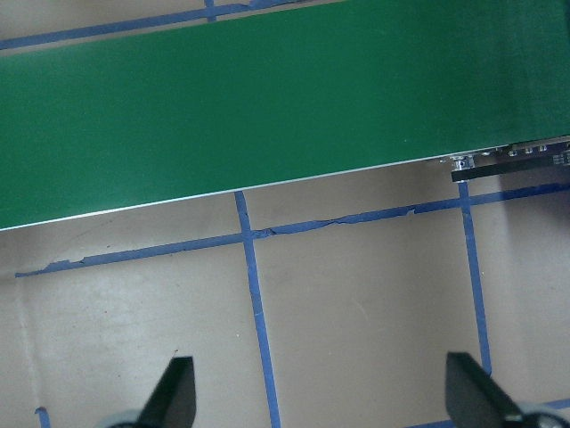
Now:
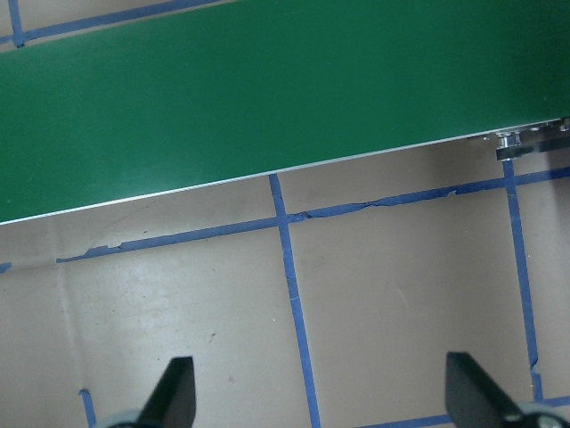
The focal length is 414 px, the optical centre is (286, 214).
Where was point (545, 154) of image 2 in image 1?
[497, 177]
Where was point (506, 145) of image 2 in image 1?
[460, 168]
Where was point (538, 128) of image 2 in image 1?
[489, 153]
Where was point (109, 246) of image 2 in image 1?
[71, 260]
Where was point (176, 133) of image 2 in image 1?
[141, 149]
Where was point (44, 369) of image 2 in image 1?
[0, 387]
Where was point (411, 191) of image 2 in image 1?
[372, 209]
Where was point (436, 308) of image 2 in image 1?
[396, 322]
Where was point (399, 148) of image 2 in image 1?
[359, 169]
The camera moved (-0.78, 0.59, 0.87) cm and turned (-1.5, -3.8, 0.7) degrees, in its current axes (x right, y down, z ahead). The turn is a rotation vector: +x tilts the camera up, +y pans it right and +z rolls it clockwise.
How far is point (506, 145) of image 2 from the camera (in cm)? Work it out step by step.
Same point in image 1: (460, 168)
Lens distortion: small
With the camera's turn undone = (460, 168) rotated by (1.5, 3.8, -0.7) degrees = (493, 153)
Disparity in x = 493 - 506 = -13 px
Pixels from centre = 493 - 286 = 207 px
Depth = (focal length × move right - pixels from centre × move ahead) / disparity = (414 × (-0.78) - 207 × 0.87) / (-13) = (-322.92 - 180.09) / (-13) = -503.01 / (-13) = 38.7 cm
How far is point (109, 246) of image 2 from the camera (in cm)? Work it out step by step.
Same point in image 1: (71, 260)
Lens distortion: small
With the camera's turn undone = (71, 260) rotated by (1.5, 3.8, -0.7) degrees = (106, 250)
Disparity in y = 250 - 246 = 4 px, too small to triangulate
Estimated depth ≈ 44.9 cm
